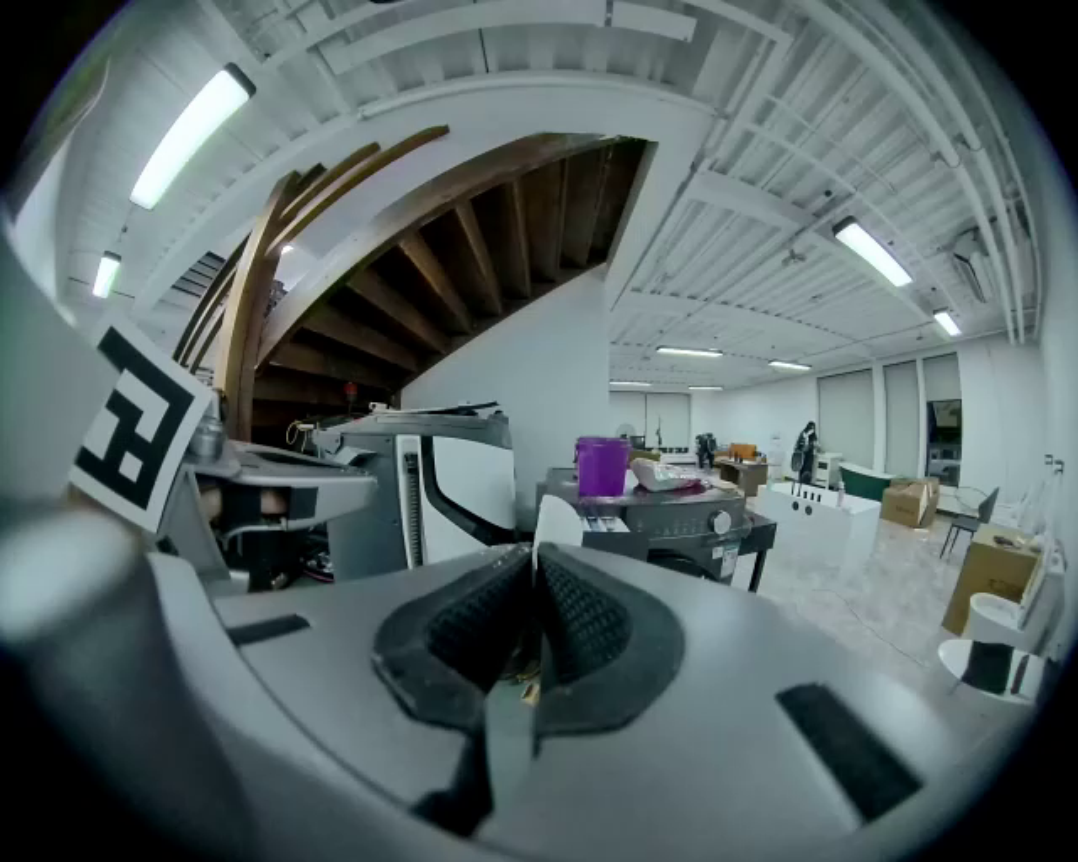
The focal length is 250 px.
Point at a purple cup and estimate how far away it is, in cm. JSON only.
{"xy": [602, 467], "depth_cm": 70.1}
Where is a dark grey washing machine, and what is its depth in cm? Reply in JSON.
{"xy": [674, 527], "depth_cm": 61.3}
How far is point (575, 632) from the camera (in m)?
0.079
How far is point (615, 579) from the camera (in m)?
0.074
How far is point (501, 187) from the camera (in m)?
0.888
